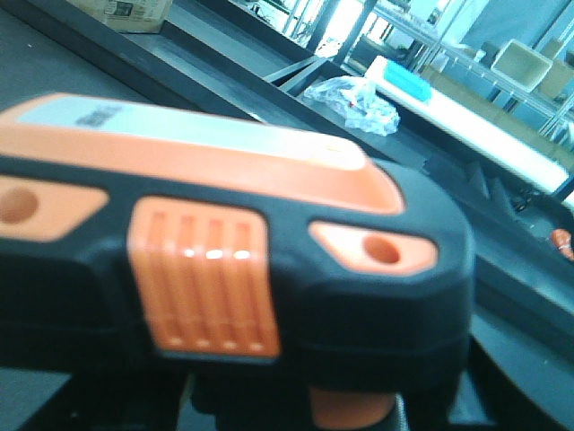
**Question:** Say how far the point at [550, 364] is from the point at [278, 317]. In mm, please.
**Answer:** 853 mm

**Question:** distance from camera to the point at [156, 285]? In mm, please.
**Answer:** 62 mm

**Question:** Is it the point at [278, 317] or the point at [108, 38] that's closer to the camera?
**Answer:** the point at [278, 317]

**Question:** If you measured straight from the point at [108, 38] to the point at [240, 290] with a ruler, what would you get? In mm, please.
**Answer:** 828 mm

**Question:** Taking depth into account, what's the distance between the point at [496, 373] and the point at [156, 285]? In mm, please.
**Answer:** 67 mm

